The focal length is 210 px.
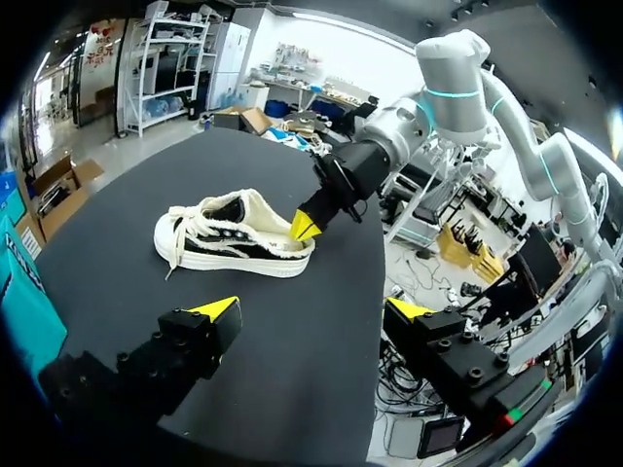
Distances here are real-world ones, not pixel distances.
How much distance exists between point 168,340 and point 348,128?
3967 millimetres

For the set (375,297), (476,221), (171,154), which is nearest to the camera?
(375,297)

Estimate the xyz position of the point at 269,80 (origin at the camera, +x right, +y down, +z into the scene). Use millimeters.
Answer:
(-946, -3159, 3495)

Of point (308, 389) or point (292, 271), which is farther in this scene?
point (292, 271)

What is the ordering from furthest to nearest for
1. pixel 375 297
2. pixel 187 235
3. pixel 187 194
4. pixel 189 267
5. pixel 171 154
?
pixel 171 154 > pixel 187 194 > pixel 375 297 > pixel 189 267 > pixel 187 235

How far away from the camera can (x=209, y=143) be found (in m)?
0.582

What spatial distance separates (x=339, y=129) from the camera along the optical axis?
3.602m

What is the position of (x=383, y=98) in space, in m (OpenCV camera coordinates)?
(1.524, -2.841, 3.687)

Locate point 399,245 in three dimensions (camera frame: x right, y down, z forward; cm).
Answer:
(80.1, 16.4, 179.7)

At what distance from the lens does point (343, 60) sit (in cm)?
335.5

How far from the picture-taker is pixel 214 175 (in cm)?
45.8

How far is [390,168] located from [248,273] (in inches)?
11.00

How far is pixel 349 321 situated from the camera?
295 mm

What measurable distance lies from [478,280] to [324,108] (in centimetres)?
404.9

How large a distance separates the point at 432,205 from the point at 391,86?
11.115 feet

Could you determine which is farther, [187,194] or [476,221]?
[476,221]

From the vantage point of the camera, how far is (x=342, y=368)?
23.4cm

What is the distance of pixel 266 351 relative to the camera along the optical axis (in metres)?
0.226

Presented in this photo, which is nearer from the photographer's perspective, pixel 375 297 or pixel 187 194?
pixel 375 297

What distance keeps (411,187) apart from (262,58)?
4405 millimetres

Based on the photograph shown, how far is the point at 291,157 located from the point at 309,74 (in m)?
4.418

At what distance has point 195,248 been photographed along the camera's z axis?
25.6cm

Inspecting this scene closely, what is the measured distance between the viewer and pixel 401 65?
10.153 ft
